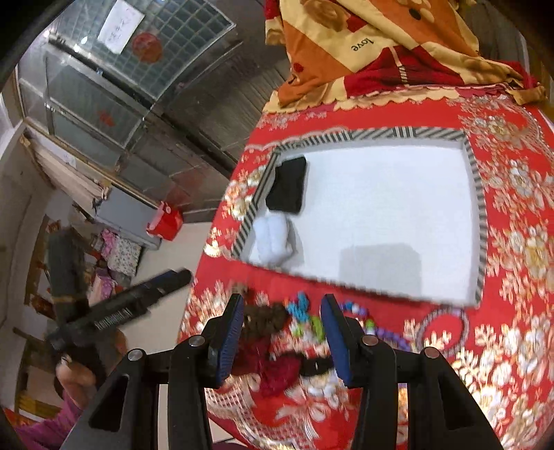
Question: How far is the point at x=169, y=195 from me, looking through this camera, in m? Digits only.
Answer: 2.07

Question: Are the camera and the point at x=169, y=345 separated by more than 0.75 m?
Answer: yes

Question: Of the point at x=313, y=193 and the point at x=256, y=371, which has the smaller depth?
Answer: point at x=256, y=371

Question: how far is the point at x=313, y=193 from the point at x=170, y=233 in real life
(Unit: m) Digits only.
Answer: 2.41

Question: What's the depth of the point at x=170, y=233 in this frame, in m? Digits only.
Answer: 2.32

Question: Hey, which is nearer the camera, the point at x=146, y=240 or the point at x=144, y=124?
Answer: point at x=144, y=124

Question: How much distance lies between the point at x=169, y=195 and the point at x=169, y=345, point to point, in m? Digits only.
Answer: 1.55

